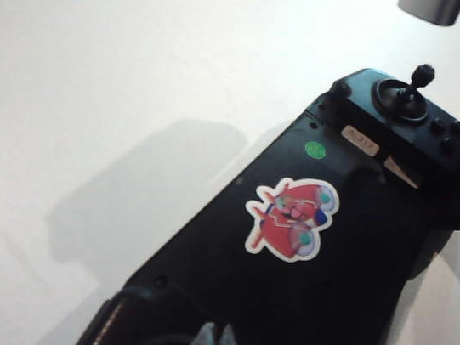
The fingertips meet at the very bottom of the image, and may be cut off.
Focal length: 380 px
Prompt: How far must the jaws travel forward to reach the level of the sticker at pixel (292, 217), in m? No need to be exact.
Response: 0.06 m

